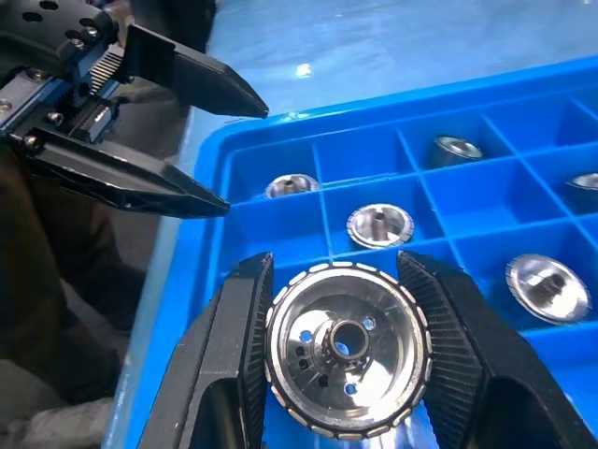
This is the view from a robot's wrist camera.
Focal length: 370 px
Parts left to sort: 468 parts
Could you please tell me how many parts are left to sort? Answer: There are 468 parts left to sort.
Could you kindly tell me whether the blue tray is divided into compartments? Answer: Yes, it is.
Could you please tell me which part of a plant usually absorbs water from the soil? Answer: The roots usually absorb water from the soil.
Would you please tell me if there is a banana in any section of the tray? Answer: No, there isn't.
I want to know how far the metal roller at (348, 348) is from the camera. Measure in metres. Reply in plain English. Answer: The metal roller at (348, 348) is at a depth of 0.079 m.
Compute the depth of the spot at (530, 74) in camera coordinates. Measure in metres. Reply in plain English. Answer: The spot at (530, 74) is at a depth of 0.211 m.
Compared with the spot at (219, 308), is the spot at (265, 50) closer to the camera? Answer: No.
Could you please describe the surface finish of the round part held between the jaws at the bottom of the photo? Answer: Shiny, polished metal
